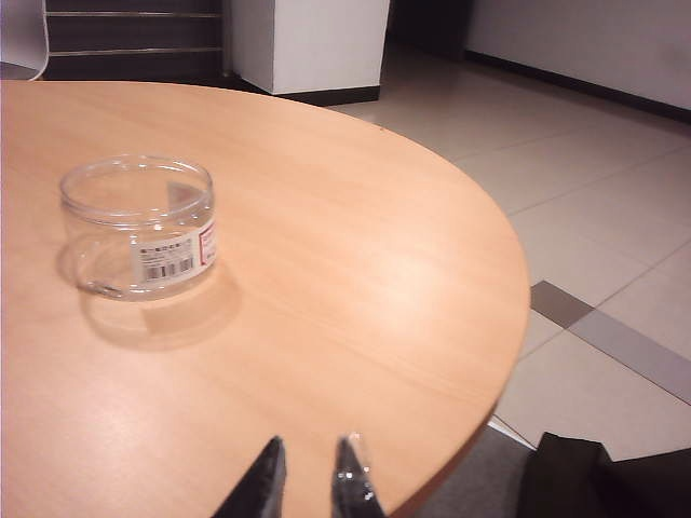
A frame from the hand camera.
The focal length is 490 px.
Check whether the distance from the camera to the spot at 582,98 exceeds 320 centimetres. yes
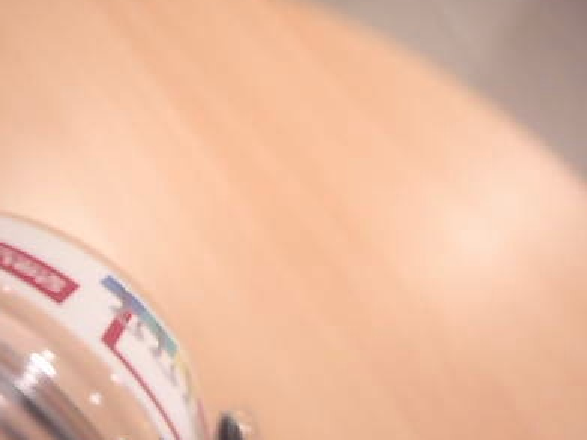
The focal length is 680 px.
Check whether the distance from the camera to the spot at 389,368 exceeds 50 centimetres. no
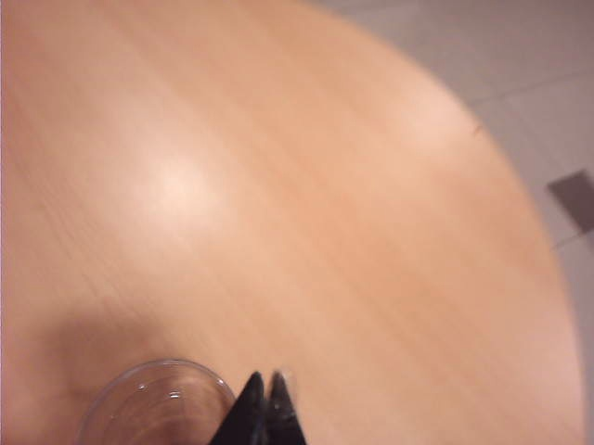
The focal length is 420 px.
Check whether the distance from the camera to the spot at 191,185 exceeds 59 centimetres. no
